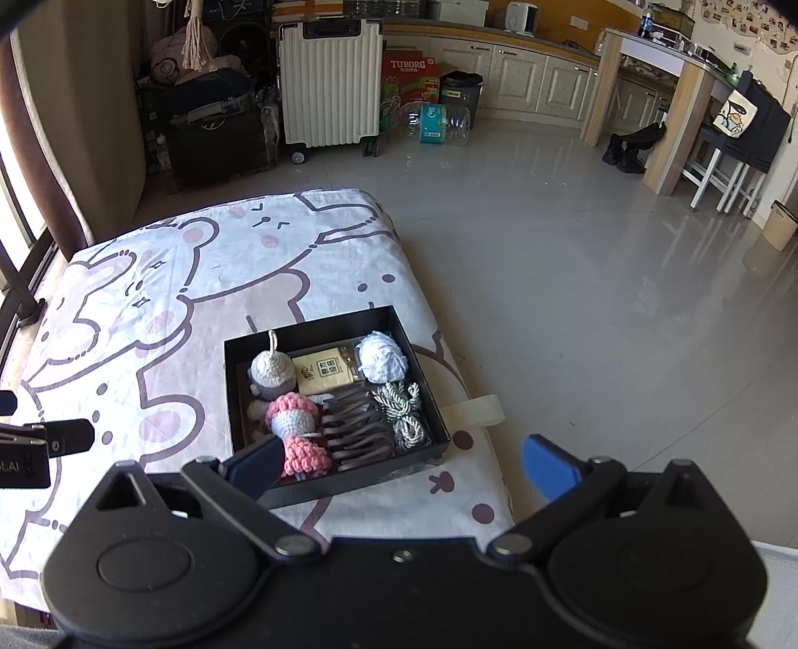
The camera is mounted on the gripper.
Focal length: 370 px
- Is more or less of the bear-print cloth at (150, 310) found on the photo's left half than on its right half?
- more
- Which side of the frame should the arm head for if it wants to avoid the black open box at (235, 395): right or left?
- right
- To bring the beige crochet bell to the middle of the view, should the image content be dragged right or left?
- right
